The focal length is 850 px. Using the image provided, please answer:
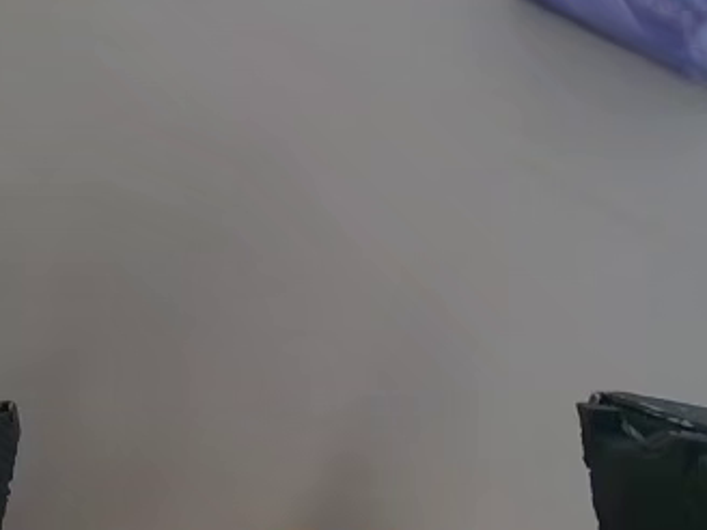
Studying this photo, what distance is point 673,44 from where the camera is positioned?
38.4 cm

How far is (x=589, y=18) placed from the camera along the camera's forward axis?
384 mm

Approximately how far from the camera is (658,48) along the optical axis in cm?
38.6

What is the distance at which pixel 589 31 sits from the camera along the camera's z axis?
1.290ft
